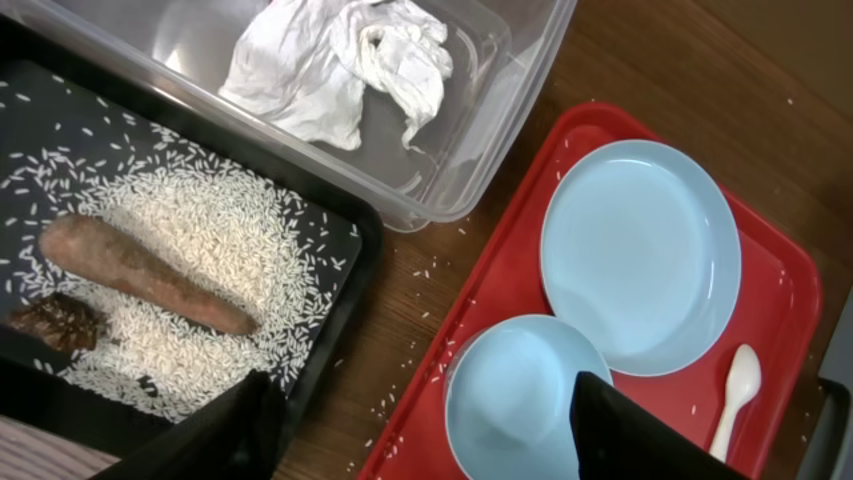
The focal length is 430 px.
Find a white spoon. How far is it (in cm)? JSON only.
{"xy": [744, 374], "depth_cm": 36.4}
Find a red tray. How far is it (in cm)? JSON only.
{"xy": [777, 311], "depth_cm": 38.6}
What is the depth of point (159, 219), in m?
0.273
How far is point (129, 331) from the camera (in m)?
0.264
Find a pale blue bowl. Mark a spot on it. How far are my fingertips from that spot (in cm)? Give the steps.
Where the fingertips would meet: pixel (423, 394), depth ≈ 9.5 cm
Pale blue bowl: pixel (641, 244), depth ≈ 35.6 cm
Ahead = object depth − fingertip depth = 35.6 − 9.5 = 26.1 cm
Right of the fingertips ≈ 17.8 cm
Down from the fingertips ≈ -3.1 cm
Distance = √(ahead² + right² + down²) = √(26.1² + 17.8² + (-3.1)²) = 31.7 cm
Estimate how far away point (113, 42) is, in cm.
19.2
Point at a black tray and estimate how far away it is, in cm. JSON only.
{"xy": [57, 407], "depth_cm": 24.3}
